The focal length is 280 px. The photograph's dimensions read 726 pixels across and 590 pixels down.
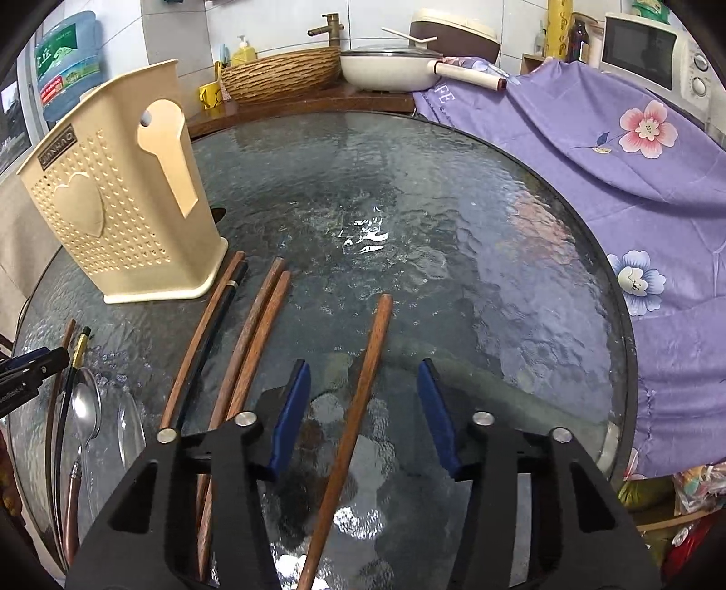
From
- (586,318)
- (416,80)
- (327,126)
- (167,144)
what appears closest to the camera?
(167,144)

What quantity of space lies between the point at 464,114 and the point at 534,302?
0.59 meters

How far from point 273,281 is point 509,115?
0.64 meters

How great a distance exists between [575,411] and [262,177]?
1.189ft

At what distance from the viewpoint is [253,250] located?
208 millimetres

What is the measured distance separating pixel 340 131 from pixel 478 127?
1.185 feet

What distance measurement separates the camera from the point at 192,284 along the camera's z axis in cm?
17.3

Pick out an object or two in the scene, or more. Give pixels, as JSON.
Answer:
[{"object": "purple flowered cloth", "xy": [635, 173]}]

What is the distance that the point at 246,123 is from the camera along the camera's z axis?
1.619ft

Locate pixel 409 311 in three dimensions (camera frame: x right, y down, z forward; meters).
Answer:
(0.028, 0.011, 0.166)

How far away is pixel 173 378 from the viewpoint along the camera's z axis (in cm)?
13.8

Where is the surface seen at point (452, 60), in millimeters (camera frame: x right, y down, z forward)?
(233, -605, 510)

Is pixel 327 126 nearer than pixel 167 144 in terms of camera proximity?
No

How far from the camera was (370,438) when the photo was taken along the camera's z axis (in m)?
0.12

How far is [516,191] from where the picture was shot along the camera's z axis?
26.1cm

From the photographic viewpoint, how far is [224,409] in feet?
0.41

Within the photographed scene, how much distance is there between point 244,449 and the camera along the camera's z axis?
2.47 inches

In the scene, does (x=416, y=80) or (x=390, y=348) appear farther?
(x=416, y=80)
